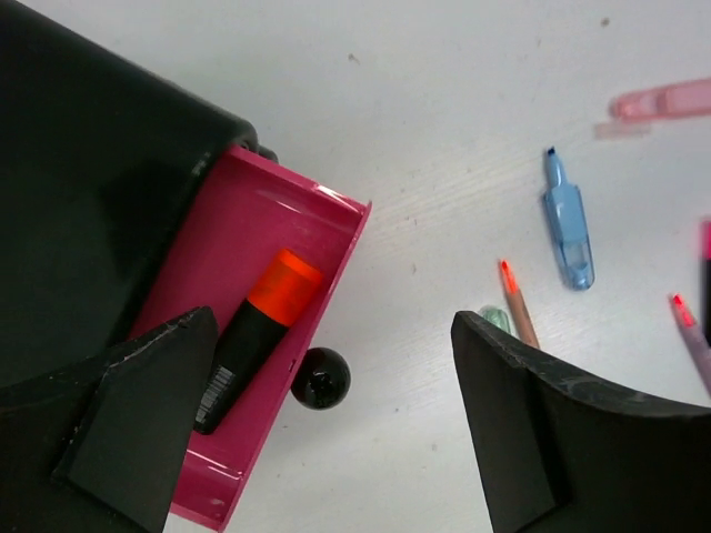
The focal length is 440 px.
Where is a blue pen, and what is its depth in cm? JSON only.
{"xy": [561, 199], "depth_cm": 34.3}
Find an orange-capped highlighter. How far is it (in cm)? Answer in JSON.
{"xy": [287, 285], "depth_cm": 21.6}
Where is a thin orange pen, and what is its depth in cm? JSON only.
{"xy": [514, 299], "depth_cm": 35.2}
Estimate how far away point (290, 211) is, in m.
0.224
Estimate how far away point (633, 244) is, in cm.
35.5
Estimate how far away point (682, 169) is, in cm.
35.2
